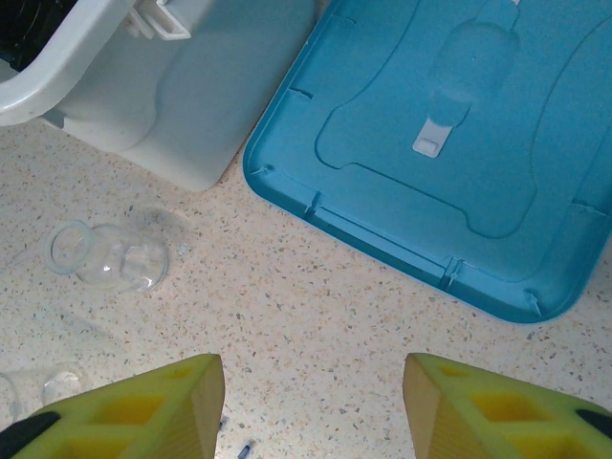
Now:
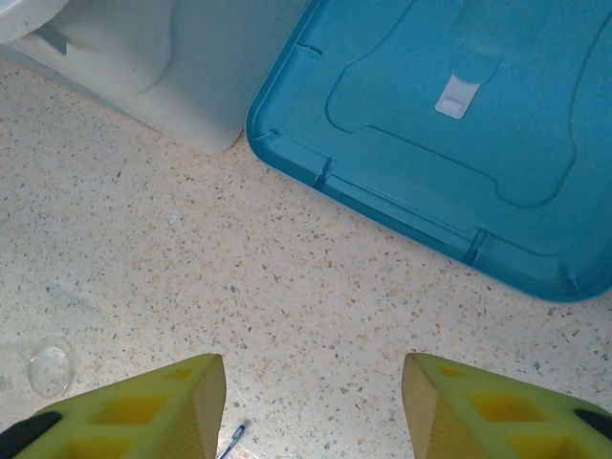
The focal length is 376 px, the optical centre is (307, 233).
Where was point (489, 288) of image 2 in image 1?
[474, 314]
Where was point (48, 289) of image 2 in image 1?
[62, 316]
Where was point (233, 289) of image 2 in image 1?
[239, 316]
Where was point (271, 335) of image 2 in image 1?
[274, 359]
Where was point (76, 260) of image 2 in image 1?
[89, 289]
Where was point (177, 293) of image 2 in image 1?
[186, 319]
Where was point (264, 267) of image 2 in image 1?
[267, 295]
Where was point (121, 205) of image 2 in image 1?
[133, 236]
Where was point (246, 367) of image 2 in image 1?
[250, 390]
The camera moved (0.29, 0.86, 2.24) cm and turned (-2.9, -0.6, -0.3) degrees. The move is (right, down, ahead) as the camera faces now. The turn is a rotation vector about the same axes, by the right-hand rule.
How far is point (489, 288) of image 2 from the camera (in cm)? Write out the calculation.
In image 1: (474, 314)
Lens distortion: small
With the camera's turn undone = (474, 314) rotated by (2.9, 0.6, 0.3) degrees = (477, 295)
Shift in x = 477 - 489 = -12 px
Pixels from centre = 477 - 307 = 170 px
Depth = (focal length * move right - pixels from centre * move ahead) / shift = (376 * 0.29 - 170 * 2.24) / (-12) = (109.04 - 380.8) / (-12) = -271.76 / (-12) = 22.6 cm
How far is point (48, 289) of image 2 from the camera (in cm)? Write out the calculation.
In image 1: (62, 316)
Lens distortion: small
With the camera's turn undone = (62, 316) rotated by (2.9, 0.6, 0.3) degrees = (70, 295)
Shift in x = 70 - 48 = 22 px
Pixels from centre = 70 - 307 = -237 px
Depth = (focal length * move right - pixels from centre * move ahead) / shift = (376 * 0.29 - (-237) * 2.24) / 22 = (109.04 - (-530.88)) / 22 = 639.92 / 22 = 29.1 cm
